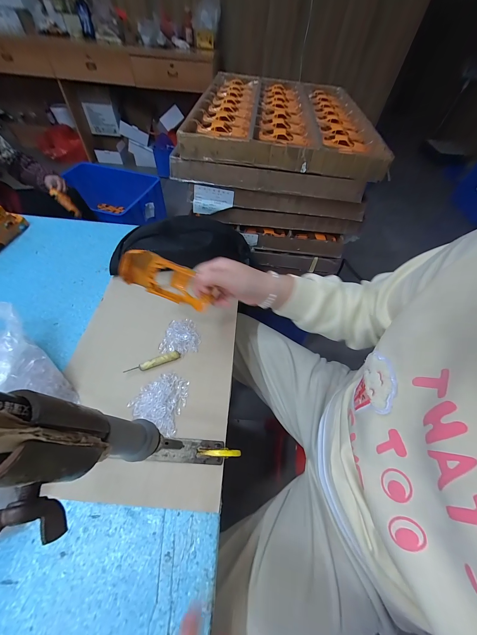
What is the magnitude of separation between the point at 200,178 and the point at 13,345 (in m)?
0.490

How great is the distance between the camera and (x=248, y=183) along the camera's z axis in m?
0.551

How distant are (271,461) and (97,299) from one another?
78.9cm

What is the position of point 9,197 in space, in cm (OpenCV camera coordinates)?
(-112.1, -58.7, 113.1)

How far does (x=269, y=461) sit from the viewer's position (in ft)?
2.767

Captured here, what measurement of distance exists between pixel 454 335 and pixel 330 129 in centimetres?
65.7

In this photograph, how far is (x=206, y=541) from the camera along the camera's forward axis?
27.1cm

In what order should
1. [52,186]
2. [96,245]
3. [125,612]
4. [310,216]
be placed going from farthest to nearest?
[52,186] > [310,216] > [96,245] > [125,612]

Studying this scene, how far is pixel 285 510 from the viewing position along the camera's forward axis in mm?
401

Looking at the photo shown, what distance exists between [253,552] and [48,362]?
424mm

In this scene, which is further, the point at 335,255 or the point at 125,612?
the point at 335,255

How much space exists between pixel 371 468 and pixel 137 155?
2.948m

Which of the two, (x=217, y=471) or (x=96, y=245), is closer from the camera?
(x=217, y=471)

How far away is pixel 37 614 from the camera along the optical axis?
0.771ft

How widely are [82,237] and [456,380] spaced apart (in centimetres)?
73.1

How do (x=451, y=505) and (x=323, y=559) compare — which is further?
(x=323, y=559)

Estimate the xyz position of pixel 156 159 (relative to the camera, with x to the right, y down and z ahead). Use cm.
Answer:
(-79.1, -153.6, 224.1)

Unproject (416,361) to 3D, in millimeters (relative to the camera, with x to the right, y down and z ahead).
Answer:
(186, 47, 243)

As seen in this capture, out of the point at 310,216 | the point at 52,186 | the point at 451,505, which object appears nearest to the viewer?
the point at 451,505

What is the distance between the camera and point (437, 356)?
22.7 cm

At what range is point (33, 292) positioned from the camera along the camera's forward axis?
468 millimetres

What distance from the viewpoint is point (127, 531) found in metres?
0.274

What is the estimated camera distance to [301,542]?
1.195ft
